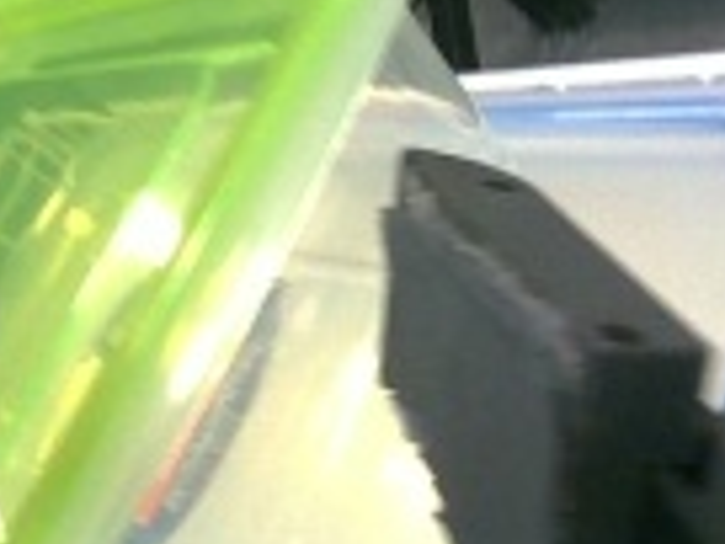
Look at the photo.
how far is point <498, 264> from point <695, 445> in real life around 18 mm
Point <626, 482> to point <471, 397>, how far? around 14 mm
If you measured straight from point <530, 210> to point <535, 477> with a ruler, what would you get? around 25 mm
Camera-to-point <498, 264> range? around 90 mm
